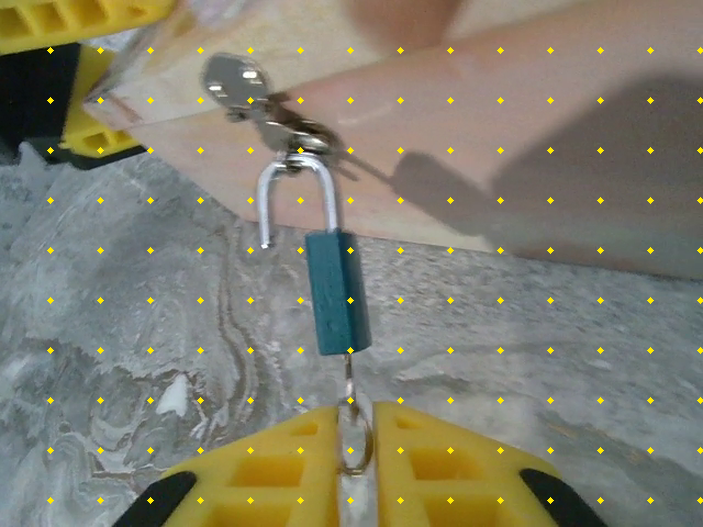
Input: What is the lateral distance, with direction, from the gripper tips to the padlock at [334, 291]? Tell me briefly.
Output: 0.5 centimetres left, more or less.
